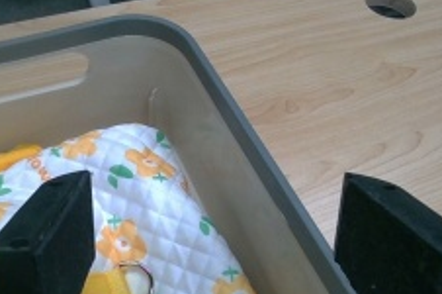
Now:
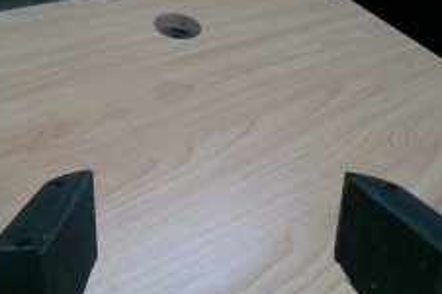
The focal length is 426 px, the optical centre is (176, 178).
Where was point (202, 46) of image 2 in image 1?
[419, 26]
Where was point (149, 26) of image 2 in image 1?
[361, 3]
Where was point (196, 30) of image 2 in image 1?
[409, 9]
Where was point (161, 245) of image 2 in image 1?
hidden
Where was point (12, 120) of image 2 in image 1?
[244, 92]
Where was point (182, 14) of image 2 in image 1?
out of view
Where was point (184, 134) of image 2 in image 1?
[412, 119]
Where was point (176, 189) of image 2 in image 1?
[411, 174]
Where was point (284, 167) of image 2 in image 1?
out of view
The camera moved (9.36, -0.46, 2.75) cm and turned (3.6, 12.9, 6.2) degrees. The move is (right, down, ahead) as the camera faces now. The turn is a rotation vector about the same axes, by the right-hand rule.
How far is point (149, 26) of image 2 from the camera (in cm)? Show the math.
Same point in image 1: (361, 3)
Lens distortion: small
Without the rotation = (361, 3) rotated by (-3.6, -12.9, -6.2) degrees = (236, 31)
Disparity in x = 236 - 149 = 87 px
Pixels from centre = 236 - 176 = 60 px
Depth = (focal length · move right - pixels from centre · move ahead) / disparity = (426 · 9.36 - 60 · 2.75) / 87 = (3987.36 - 165) / 87 = 3822.36 / 87 = 43.9 cm
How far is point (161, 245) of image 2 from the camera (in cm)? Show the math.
Same point in image 1: hidden, so can't triangulate
Depth by eye ≈ 26.7 cm
